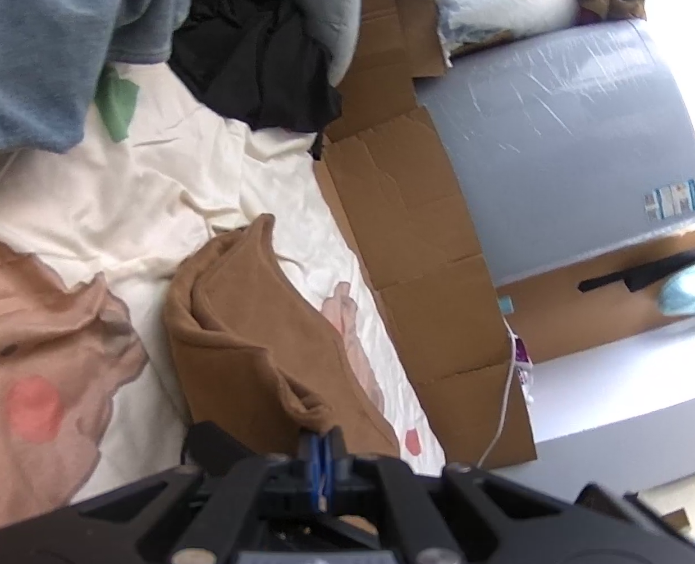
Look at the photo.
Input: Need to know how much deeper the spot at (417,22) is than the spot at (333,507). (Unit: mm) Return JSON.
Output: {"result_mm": 511}
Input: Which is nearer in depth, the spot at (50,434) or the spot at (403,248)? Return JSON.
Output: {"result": "spot at (50,434)"}
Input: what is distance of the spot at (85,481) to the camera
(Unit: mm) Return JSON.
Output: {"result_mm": 166}
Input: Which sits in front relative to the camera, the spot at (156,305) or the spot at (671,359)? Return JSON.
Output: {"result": "spot at (156,305)"}
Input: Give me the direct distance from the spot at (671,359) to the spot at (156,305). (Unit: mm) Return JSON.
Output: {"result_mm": 1008}
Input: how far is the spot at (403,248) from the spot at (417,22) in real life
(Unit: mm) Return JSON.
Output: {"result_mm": 410}
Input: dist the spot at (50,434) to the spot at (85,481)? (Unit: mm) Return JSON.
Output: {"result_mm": 32}
